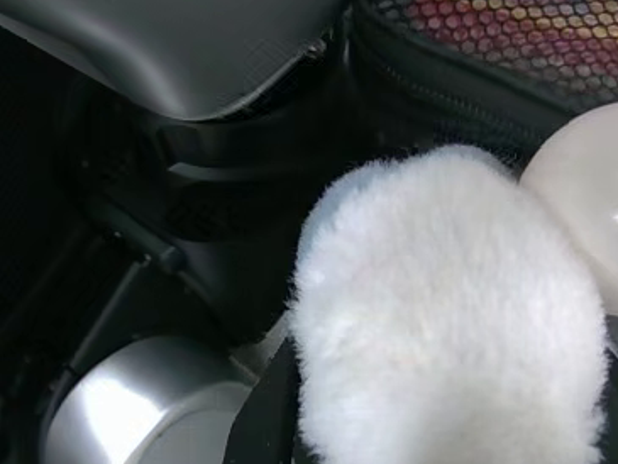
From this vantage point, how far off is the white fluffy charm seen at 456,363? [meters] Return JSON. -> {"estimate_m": 0.064}
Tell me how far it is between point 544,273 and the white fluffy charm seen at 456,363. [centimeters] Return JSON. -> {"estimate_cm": 1.5}
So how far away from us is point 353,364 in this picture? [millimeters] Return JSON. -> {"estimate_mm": 66}
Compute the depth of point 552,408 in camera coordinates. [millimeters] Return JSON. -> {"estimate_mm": 64}
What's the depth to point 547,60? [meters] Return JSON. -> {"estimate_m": 0.154}
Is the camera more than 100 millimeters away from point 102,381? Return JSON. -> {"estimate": true}
